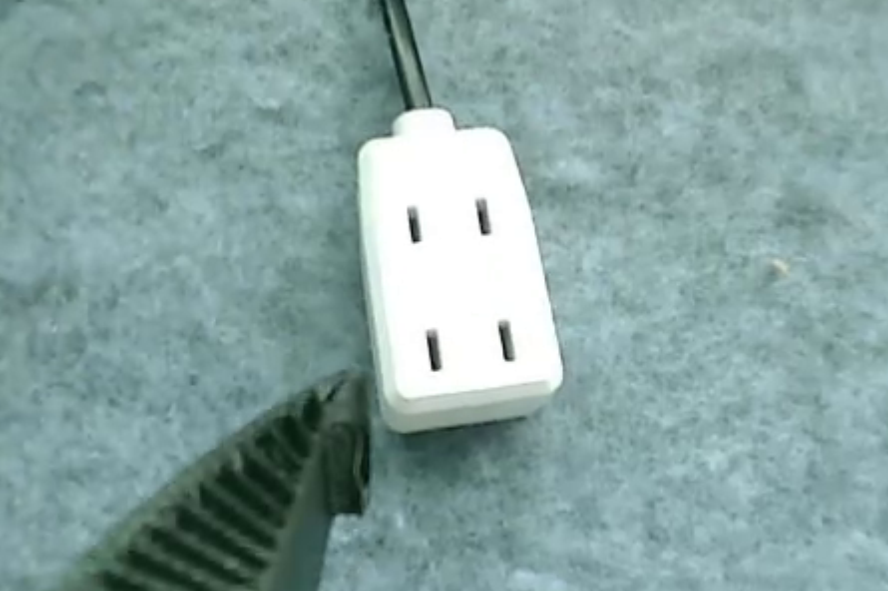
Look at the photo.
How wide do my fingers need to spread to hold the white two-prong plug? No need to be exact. 3 centimeters or so.
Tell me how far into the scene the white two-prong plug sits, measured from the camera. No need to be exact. Roughly 14 centimeters.
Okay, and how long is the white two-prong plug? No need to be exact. 6 centimeters, roughly.
